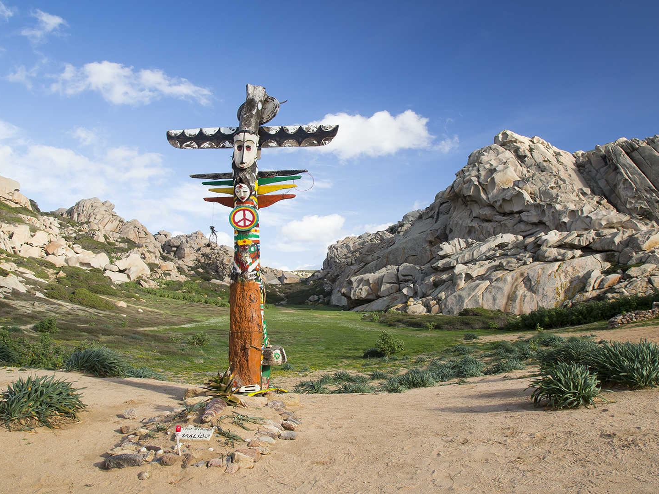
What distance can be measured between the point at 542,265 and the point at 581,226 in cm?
967

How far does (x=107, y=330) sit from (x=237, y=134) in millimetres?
17699

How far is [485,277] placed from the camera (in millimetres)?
37183

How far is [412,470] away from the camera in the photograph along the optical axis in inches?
185

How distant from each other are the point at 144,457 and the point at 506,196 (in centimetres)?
5063

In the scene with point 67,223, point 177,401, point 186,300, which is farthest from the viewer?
point 67,223

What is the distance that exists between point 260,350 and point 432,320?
24273 mm

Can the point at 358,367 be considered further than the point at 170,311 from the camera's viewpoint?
No

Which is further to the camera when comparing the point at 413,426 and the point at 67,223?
the point at 67,223

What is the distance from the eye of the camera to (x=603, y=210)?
134 ft

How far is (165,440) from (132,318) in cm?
2811

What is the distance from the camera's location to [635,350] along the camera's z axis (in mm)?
6813

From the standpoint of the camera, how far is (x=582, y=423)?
208 inches

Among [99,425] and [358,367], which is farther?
[358,367]

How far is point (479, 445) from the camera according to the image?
514 centimetres

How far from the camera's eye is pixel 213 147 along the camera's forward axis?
979cm

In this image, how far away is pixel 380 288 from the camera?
50733mm

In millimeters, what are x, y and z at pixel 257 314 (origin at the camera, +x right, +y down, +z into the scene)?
(-1460, 1378, 8444)

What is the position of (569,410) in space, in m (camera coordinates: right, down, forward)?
(3.59, 2.44, 5.89)

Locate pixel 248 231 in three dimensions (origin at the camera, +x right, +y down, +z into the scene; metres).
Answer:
(-1.68, -0.32, 8.66)

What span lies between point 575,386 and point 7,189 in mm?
67558

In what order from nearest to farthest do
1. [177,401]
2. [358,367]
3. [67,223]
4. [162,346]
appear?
1. [177,401]
2. [358,367]
3. [162,346]
4. [67,223]

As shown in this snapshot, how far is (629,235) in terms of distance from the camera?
1378 inches
